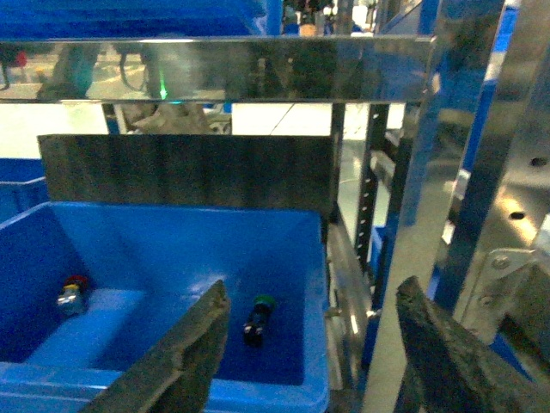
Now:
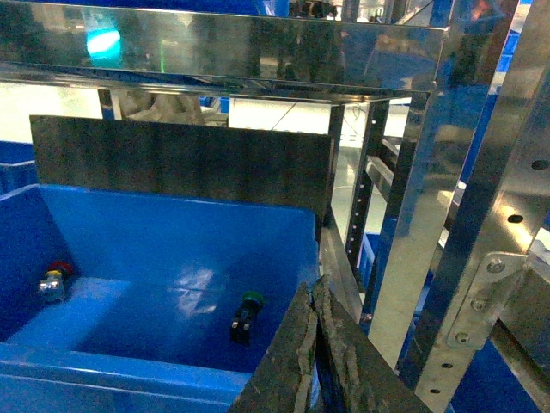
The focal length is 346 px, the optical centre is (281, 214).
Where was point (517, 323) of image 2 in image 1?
[526, 317]
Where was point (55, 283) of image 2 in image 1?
[73, 297]
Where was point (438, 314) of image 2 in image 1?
[447, 310]
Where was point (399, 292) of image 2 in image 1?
hidden
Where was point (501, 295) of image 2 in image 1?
[507, 290]
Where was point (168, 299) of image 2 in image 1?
[182, 307]
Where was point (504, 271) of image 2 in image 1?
[509, 267]
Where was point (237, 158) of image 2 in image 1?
[241, 165]
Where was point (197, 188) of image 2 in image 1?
[203, 197]
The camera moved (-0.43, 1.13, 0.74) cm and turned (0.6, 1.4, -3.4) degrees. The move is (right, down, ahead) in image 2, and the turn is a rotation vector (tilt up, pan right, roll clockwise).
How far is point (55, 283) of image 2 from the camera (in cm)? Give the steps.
Same point in image 1: (73, 297)
Lens distortion: small
Corrected for the turn = (73, 297) rotated by (-0.6, -1.4, 3.4) degrees = (56, 289)
Parallax in y = 289 − 283 = 6 px, too small to triangulate
Depth by eye ≈ 53.5 cm
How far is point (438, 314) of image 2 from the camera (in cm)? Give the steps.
Same point in image 1: (447, 310)
Lens distortion: small
Corrected for the turn = (447, 310) rotated by (-0.6, -1.4, 3.4) degrees = (431, 322)
Parallax in y = 322 − 314 = 8 px, too small to triangulate
Depth by eye ≈ 36.3 cm
